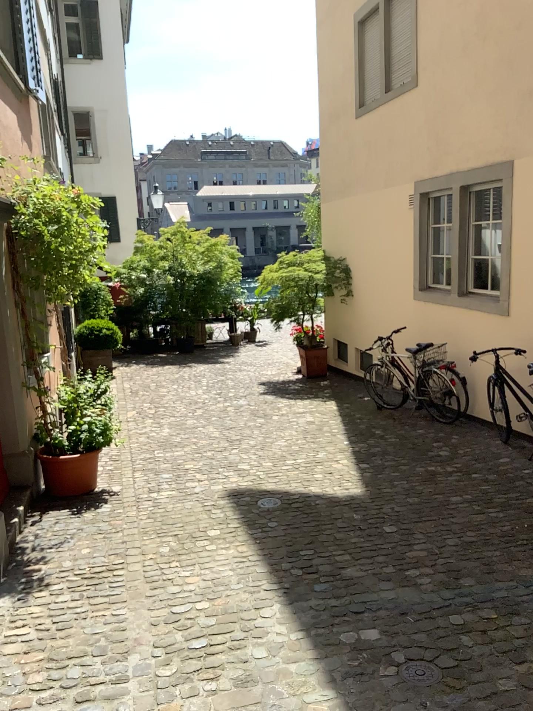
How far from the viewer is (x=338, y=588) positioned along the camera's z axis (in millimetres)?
3340

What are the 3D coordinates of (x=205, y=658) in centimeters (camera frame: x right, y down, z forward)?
(-29, 143, 278)

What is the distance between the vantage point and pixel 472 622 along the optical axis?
117 inches

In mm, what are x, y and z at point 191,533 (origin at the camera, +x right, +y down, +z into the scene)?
(-522, 1234, 4074)

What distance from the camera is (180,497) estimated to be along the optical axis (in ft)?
15.4

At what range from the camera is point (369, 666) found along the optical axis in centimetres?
267

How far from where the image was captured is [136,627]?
3.05 meters

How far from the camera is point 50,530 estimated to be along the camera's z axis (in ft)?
13.8

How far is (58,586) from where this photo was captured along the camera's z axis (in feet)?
11.4

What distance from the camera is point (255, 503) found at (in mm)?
4566

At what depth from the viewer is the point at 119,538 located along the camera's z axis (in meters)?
4.03

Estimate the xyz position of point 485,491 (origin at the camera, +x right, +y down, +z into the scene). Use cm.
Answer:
(171, 108, 464)

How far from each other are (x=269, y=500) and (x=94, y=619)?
1772mm

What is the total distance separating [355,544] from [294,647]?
1.14m
